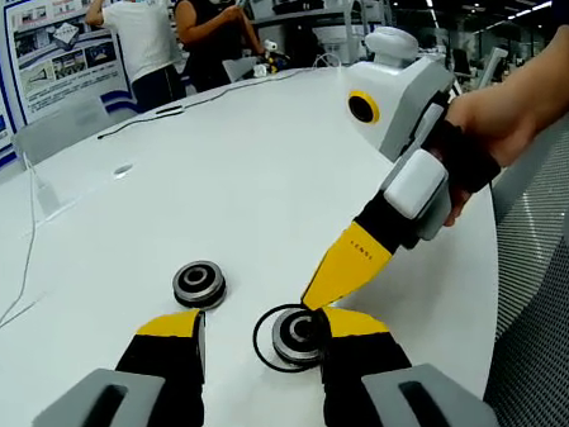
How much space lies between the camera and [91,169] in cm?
49.6

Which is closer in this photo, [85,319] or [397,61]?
[397,61]

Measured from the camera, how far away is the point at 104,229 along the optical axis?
0.973ft

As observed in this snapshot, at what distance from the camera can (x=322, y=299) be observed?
12.9cm

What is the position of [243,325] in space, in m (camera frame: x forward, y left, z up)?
(0.184, 0.028, -0.083)

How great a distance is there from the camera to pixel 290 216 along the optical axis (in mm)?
289

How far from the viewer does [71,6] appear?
105.1 cm

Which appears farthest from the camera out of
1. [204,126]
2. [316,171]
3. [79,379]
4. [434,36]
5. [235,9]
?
[434,36]

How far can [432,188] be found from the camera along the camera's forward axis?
0.378 feet

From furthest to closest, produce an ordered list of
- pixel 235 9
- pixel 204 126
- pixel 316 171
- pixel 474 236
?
1. pixel 235 9
2. pixel 204 126
3. pixel 316 171
4. pixel 474 236

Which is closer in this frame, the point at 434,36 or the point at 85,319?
the point at 85,319

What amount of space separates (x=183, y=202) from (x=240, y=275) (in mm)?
160

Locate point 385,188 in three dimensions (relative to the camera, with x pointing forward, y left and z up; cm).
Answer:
(12.5, -5.0, 1.2)

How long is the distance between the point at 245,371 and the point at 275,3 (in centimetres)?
286.9

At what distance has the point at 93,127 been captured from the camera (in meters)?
0.83

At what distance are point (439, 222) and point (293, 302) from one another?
0.12 metres

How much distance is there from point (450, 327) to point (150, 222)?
330mm

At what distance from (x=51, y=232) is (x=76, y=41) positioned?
6.496 ft

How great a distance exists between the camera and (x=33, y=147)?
638mm

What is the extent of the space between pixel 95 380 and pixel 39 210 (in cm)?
50.9

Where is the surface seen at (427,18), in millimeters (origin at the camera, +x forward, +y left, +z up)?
(4386, -3525, 4376)

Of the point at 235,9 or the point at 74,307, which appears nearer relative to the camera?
the point at 74,307

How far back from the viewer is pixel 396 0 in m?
4.44
